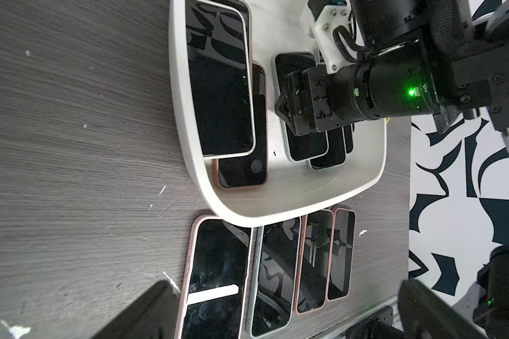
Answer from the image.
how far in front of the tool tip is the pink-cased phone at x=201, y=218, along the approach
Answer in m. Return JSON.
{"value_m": 0.14}
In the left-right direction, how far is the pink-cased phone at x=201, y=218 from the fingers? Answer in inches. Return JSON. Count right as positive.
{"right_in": -3}
